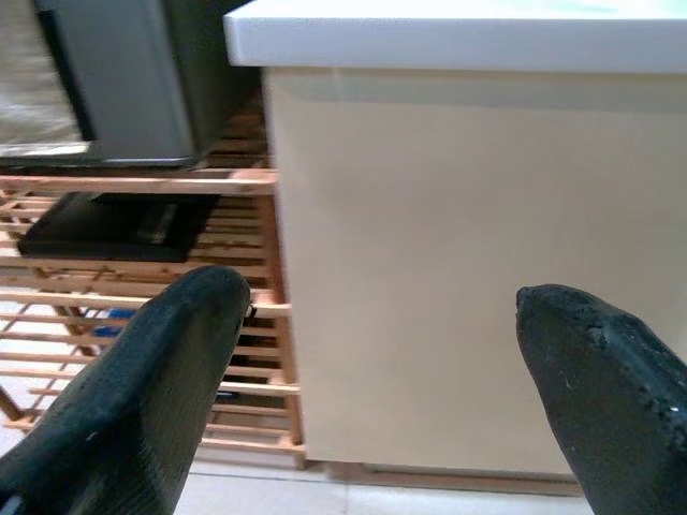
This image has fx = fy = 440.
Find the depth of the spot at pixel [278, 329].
60.1 cm

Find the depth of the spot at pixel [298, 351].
58.4 cm

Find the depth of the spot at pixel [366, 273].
47.6 cm

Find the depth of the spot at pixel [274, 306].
56.7 cm

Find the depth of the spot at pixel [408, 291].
48.6 cm

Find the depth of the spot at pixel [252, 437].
85.3 cm

